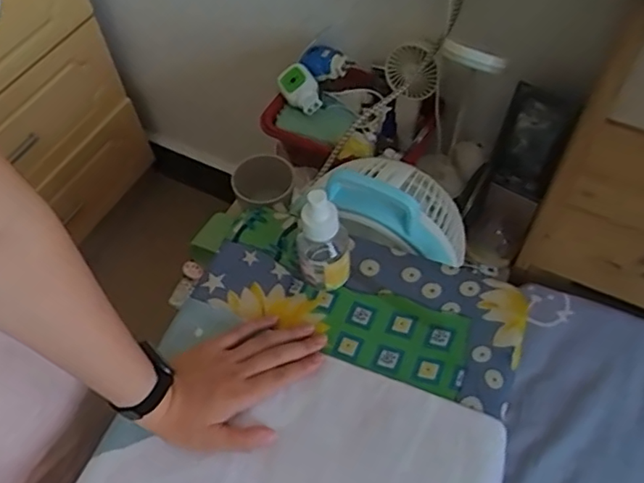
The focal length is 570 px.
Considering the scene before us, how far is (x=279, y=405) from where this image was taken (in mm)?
476

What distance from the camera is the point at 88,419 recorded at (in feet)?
1.746

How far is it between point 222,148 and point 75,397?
0.832m

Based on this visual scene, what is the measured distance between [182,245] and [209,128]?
0.337m

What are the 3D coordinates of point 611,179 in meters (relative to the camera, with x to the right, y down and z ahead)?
(0.302, -0.065, 0.591)

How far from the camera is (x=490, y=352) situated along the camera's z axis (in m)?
0.488

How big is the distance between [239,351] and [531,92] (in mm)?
500

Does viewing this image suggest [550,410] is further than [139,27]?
No

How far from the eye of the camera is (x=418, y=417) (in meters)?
0.460

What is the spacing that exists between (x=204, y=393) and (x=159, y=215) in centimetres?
102.5

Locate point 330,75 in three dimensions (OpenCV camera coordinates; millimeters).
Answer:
(13, -254, 862)

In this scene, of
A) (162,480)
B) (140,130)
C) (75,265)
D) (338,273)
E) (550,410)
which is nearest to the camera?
(75,265)

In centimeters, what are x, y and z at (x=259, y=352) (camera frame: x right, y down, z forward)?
(-5.4, 9.6, 49.1)

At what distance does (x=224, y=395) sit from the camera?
46.2cm

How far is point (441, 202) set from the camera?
64.9cm

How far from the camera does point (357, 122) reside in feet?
2.859

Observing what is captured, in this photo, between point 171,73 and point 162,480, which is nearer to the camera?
point 162,480

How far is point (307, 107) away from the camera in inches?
32.73

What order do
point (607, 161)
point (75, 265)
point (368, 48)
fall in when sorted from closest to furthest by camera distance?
point (75, 265)
point (607, 161)
point (368, 48)

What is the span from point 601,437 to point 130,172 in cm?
106.1

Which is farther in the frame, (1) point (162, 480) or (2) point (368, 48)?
(2) point (368, 48)

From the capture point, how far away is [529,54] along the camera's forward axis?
961 mm

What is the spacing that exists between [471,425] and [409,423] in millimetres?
49
